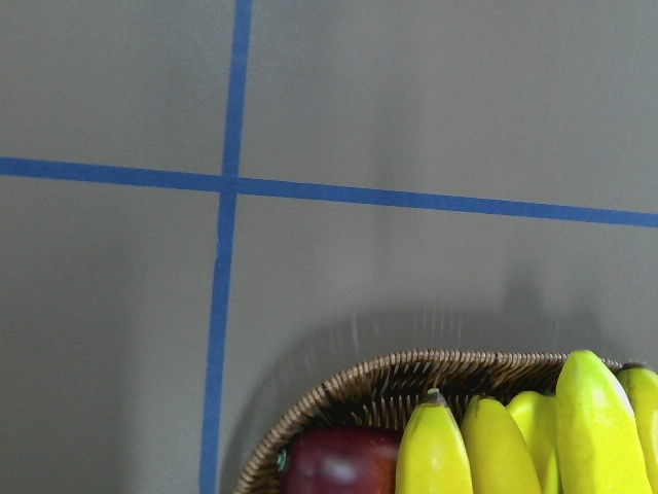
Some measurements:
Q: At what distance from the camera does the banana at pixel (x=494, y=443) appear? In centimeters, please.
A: Close to 25.4cm.
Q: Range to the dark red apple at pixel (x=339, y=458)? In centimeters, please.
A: That's 24.6cm.
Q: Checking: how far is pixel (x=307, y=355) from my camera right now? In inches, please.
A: About 11.8in from the camera.
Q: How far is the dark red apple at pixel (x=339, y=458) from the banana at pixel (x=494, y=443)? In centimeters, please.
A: The distance is about 8.3cm.
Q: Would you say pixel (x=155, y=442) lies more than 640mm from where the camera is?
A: No.
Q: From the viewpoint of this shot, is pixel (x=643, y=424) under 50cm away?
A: Yes.
